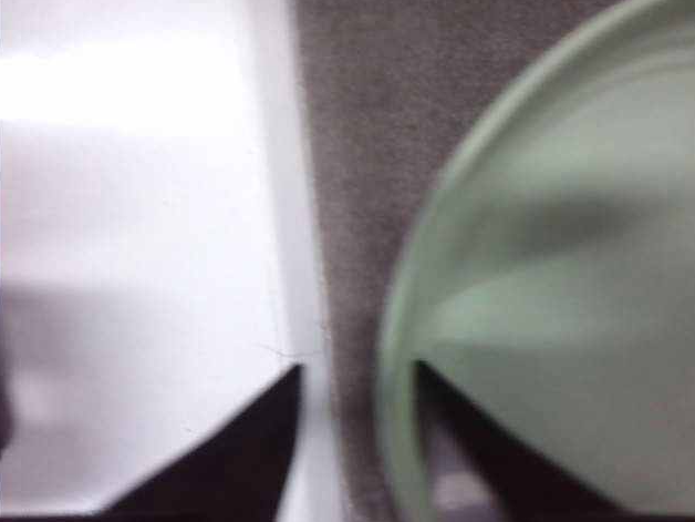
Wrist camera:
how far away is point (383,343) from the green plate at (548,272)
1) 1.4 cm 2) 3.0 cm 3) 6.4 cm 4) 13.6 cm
3
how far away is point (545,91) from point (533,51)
1.4 cm.
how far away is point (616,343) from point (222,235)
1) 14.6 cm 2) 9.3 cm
1
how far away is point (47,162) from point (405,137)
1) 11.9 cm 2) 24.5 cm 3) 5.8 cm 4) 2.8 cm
1
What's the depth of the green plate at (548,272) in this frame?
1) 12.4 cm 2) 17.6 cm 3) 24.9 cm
2
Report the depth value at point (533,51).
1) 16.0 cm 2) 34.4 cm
1
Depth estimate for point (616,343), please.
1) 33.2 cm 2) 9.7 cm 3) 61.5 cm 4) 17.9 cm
4
